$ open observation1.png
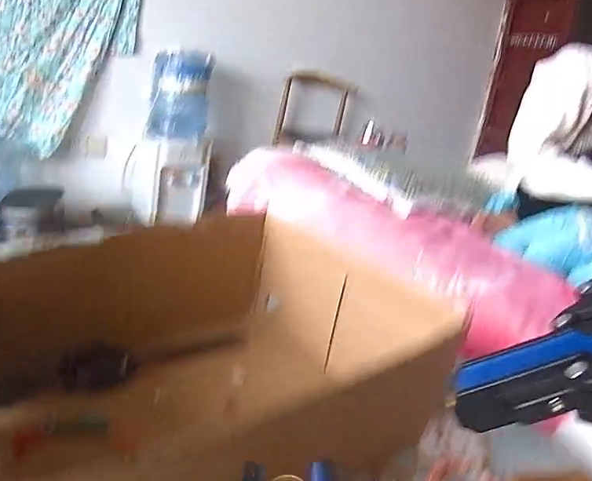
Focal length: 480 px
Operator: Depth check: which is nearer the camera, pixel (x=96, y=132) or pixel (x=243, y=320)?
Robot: Pixel (x=243, y=320) is closest.
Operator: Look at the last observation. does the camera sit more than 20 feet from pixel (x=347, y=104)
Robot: No
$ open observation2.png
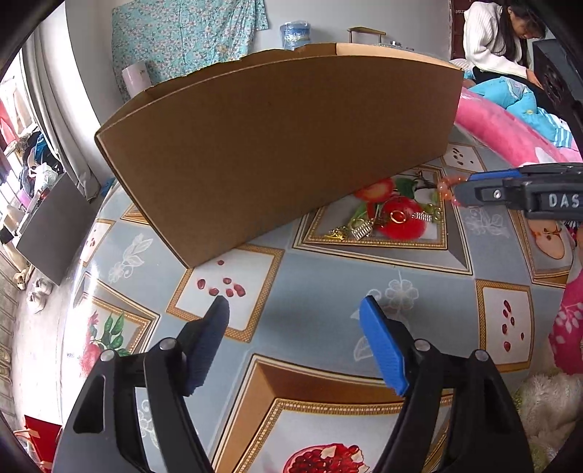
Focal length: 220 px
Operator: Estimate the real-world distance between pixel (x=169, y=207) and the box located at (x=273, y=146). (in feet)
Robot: They're about 0.2 feet apart.
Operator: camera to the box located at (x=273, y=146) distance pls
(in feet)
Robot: That's 0.4 feet.
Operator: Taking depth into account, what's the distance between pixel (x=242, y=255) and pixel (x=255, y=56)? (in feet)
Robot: 0.9 feet or so.
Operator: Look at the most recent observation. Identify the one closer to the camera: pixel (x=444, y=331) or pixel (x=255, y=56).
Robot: It looks like pixel (x=444, y=331) is nearer.
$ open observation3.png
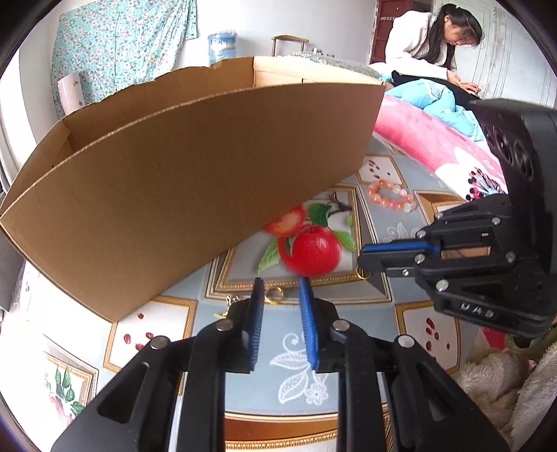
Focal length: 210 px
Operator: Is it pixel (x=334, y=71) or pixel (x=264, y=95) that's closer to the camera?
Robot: Pixel (x=264, y=95) is the nearer one.
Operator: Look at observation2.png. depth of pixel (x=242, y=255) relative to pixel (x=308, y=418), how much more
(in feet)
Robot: It's 0.2 feet farther away.
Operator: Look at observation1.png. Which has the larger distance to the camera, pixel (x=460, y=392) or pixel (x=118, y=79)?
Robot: Pixel (x=118, y=79) is the more distant one.
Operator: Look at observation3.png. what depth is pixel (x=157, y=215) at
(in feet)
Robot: It's 0.3 feet away.
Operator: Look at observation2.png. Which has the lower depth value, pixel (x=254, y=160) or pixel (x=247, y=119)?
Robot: Pixel (x=247, y=119) is the nearer one.
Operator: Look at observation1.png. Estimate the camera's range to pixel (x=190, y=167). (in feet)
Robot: It's roughly 6.8 feet from the lens.
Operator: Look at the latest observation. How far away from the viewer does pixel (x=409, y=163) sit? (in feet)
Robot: Maybe 0.8 feet.
